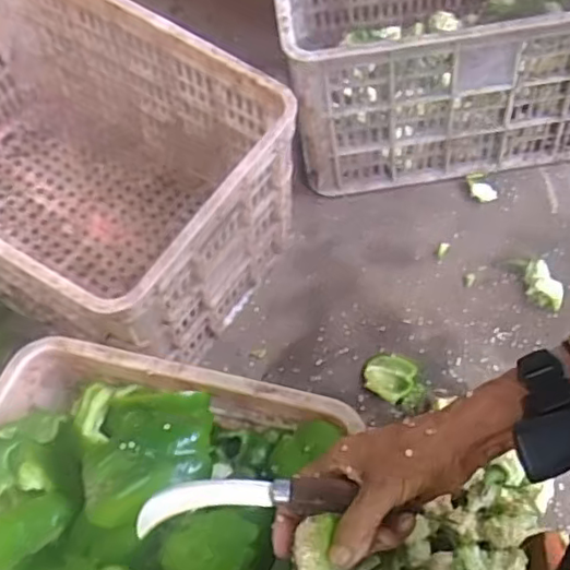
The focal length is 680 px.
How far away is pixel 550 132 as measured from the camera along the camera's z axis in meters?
1.113

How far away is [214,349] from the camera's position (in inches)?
41.10

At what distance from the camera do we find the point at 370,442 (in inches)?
17.27

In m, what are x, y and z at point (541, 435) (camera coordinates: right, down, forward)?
(0.152, 0.089, 0.386)

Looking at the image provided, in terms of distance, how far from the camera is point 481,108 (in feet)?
3.419

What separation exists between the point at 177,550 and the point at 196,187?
30.25 inches

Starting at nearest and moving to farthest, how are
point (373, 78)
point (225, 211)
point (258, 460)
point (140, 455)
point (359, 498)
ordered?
1. point (359, 498)
2. point (140, 455)
3. point (258, 460)
4. point (225, 211)
5. point (373, 78)

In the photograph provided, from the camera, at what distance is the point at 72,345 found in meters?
0.707

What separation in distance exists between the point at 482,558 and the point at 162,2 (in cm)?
148.1

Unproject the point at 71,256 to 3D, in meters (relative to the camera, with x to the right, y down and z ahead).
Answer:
(-0.340, -0.043, 1.142)

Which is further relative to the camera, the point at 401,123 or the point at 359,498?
the point at 401,123

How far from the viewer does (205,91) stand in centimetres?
100.8

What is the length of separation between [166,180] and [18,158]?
258mm

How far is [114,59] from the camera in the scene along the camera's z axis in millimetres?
1108

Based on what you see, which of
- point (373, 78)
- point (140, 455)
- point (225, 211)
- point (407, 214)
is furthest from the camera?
point (407, 214)

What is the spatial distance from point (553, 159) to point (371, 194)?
1.050 ft

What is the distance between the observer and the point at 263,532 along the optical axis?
547 mm

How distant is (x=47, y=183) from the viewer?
1214 mm

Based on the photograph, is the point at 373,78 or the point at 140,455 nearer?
the point at 140,455

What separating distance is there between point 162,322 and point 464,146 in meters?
0.587

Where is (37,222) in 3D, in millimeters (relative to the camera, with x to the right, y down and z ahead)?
(-404, -100, 1179)

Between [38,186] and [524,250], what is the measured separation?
0.818 meters
